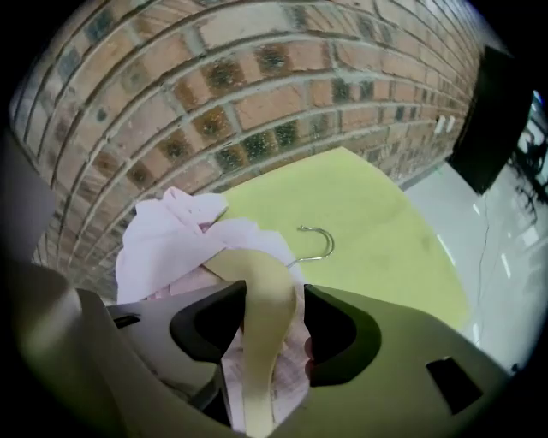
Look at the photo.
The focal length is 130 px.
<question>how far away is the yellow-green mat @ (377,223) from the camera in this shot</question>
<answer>approx. 14.4 cm</answer>
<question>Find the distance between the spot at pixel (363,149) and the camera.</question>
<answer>approx. 26.0 cm</answer>
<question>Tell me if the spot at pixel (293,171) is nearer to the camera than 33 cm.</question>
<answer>yes</answer>
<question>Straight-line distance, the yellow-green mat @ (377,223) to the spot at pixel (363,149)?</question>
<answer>approx. 23.6 cm</answer>
